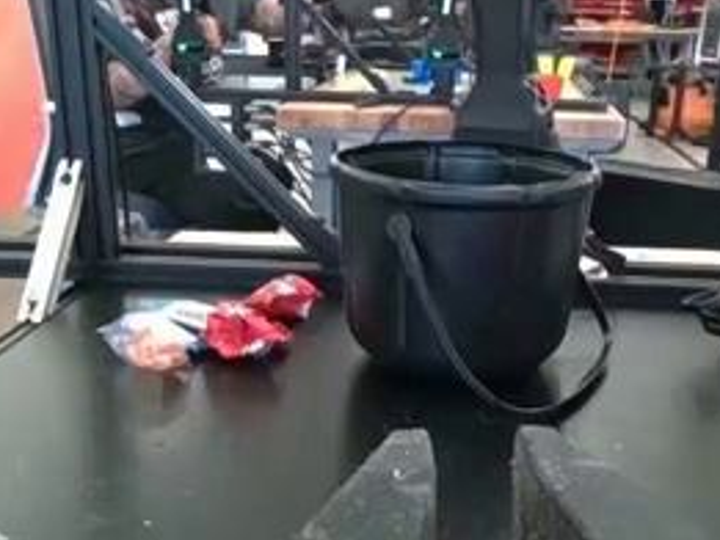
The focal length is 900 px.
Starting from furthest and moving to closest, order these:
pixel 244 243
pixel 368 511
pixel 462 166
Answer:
1. pixel 244 243
2. pixel 462 166
3. pixel 368 511

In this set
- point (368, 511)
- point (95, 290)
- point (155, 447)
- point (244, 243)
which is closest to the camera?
point (368, 511)

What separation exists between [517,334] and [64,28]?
45.2 centimetres

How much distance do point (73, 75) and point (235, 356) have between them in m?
0.297

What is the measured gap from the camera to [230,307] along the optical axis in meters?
0.671

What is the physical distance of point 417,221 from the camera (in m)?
0.515

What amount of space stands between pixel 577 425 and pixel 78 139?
482 mm

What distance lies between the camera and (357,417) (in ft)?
1.730

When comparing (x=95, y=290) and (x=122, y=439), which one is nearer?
(x=122, y=439)

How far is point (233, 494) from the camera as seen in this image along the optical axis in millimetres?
443

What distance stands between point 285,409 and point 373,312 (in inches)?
3.17

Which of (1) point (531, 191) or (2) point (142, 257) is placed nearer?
(1) point (531, 191)

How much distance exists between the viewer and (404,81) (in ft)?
7.017

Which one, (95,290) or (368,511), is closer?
(368,511)

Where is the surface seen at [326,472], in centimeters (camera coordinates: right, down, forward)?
(-1.7, 10.6, 46.5)

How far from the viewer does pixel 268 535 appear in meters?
0.408

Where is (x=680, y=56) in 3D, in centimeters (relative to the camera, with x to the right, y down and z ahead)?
(171.5, -113.9, 483.9)

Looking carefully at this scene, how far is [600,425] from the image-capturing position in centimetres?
51.7

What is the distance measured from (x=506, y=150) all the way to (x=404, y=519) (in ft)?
1.932

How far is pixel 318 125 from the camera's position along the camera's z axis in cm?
185.2

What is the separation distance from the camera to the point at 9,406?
0.539m

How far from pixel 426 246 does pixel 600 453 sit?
0.151 m

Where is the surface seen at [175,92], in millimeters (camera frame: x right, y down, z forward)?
(-149, -143, 740)
